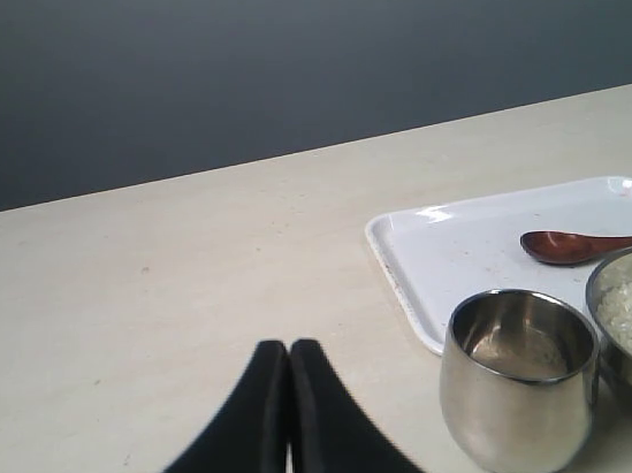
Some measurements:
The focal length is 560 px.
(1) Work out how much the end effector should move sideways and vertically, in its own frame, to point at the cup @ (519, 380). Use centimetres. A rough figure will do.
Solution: Go 11 centimetres to the right and 9 centimetres down.
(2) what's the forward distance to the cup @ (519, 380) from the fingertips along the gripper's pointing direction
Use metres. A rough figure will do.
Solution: 0.13 metres.
